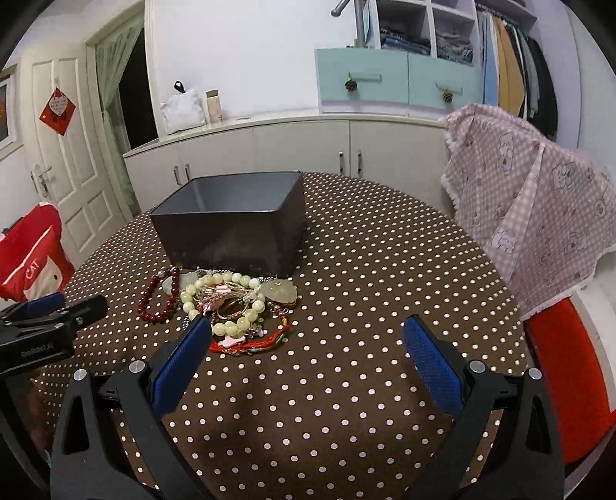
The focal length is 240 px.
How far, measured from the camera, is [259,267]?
207mm

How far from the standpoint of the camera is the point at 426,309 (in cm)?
16.6

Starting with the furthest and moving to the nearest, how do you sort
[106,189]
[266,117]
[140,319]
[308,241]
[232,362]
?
[106,189] > [266,117] > [308,241] > [140,319] > [232,362]

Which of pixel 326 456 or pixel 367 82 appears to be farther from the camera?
pixel 367 82

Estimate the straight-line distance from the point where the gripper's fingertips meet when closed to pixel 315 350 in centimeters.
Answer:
3.7

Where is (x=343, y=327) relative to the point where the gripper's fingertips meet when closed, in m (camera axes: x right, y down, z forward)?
(0.025, 0.018, 0.034)

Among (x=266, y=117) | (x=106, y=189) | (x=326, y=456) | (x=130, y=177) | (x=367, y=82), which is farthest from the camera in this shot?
(x=106, y=189)

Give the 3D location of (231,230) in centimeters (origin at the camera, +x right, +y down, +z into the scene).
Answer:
(-6.1, -1.7, 18.6)

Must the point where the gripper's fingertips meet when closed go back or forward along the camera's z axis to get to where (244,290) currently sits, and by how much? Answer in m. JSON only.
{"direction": "forward", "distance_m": 0.055}

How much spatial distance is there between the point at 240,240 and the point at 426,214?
22.9 cm

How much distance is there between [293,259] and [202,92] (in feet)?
4.62

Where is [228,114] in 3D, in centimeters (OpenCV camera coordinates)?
(-45.0, -79.4, 115.9)

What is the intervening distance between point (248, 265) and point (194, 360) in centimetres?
12.7

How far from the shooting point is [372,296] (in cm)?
18.5

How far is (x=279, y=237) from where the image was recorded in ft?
0.60

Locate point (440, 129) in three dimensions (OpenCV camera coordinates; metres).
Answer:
(0.509, -0.465, 0.720)

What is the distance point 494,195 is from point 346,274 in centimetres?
67.5

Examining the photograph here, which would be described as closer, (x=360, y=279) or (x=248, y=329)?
(x=248, y=329)

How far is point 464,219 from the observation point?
75.1 centimetres

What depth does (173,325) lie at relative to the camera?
0.17 m

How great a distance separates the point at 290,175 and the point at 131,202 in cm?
237.4

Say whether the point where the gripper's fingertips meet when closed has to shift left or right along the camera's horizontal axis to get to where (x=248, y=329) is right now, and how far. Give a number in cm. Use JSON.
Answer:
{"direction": "left", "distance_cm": 4.2}

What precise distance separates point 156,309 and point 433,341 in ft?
0.71

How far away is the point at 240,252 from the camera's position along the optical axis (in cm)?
19.9

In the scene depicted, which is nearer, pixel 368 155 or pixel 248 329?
pixel 248 329

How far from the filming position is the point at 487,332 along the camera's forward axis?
0.442 ft

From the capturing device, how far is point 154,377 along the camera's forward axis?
0.06 metres
